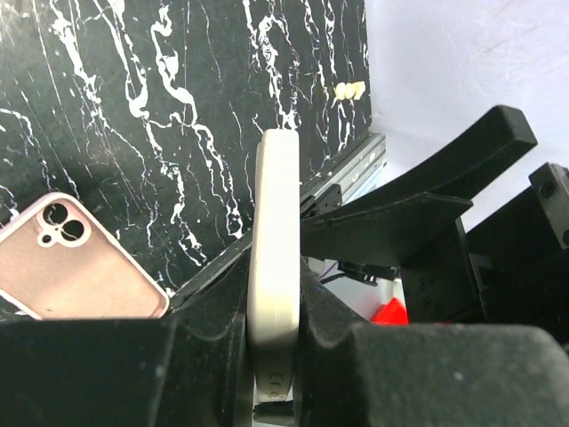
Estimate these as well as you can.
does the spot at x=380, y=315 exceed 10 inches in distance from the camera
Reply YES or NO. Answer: YES
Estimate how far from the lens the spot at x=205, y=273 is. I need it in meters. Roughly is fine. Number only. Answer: 0.39
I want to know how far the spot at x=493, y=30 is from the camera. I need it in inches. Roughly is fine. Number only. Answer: 19
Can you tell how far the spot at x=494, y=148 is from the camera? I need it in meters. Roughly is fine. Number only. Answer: 0.13
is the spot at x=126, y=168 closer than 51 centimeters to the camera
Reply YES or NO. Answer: YES
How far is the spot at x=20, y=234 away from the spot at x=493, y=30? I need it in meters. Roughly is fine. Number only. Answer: 0.61
